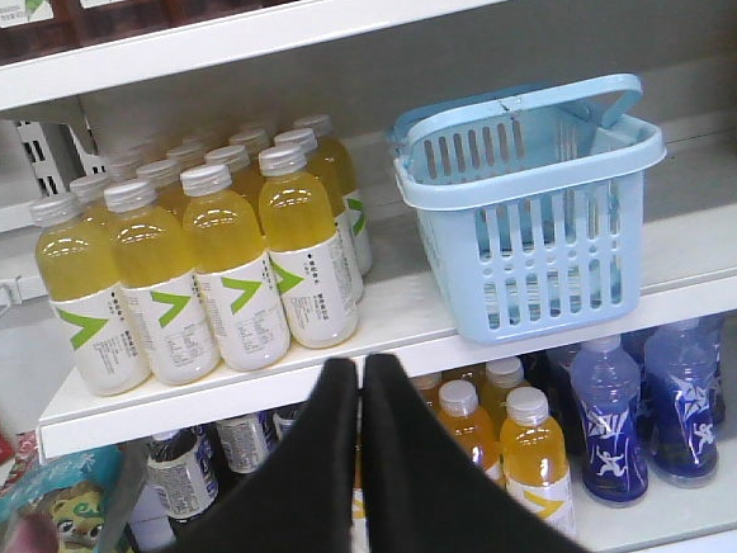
Which is nearer to us in this shot, the pale blue basket at [527, 235] or point [582, 529]?
The pale blue basket at [527, 235]

What is the depth value of point [502, 22]?
31.0 inches

